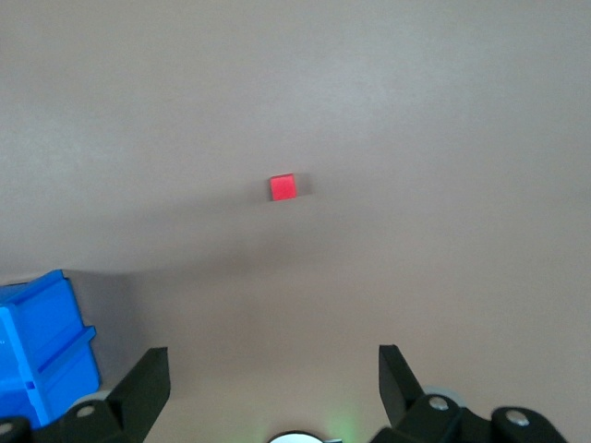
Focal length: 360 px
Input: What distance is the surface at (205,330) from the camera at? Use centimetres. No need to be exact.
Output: About 65cm.
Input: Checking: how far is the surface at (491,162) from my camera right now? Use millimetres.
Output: It's roughly 565mm from the lens.
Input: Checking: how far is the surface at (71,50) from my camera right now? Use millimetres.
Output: I'd say 539mm.
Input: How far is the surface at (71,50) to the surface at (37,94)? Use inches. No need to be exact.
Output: About 4in apart.
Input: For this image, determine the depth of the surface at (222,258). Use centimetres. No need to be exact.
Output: Approximately 61cm.
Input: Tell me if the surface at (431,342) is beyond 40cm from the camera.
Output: Yes
